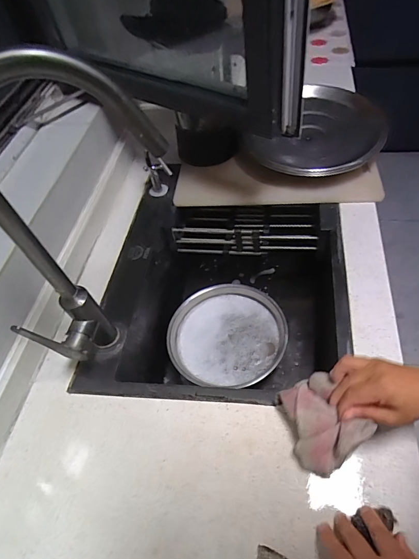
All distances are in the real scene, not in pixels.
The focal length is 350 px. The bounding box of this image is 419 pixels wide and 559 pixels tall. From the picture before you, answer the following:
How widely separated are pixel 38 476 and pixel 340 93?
3.333 ft

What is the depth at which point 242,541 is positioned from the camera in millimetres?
405

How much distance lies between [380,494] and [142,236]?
651 mm

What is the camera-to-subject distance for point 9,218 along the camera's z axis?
409 millimetres

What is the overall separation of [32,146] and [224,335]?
1.834ft

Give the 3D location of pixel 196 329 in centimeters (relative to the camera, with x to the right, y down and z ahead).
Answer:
(-2.4, 11.7, 79.7)

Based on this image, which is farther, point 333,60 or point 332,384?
point 333,60

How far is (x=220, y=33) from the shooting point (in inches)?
29.69

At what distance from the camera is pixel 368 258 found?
669mm

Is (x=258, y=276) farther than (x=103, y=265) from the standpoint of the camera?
Yes

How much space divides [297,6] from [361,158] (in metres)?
0.331

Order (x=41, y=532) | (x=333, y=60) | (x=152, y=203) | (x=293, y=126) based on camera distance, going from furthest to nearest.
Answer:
1. (x=333, y=60)
2. (x=152, y=203)
3. (x=293, y=126)
4. (x=41, y=532)

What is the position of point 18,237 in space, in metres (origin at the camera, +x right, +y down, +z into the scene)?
(-0.210, -0.044, 0.424)

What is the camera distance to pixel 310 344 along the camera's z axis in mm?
1029

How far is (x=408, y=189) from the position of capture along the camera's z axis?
5.885 ft

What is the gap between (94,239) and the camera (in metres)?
0.797

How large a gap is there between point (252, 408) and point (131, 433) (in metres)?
0.182

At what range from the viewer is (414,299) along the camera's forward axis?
1426 mm

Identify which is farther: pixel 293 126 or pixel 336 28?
pixel 336 28

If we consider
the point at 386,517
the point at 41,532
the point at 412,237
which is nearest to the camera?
the point at 386,517

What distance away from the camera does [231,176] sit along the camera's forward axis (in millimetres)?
862

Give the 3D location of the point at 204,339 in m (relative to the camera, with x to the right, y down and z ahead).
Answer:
(-0.008, 0.137, 0.782)

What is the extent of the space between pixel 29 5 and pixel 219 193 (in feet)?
1.691
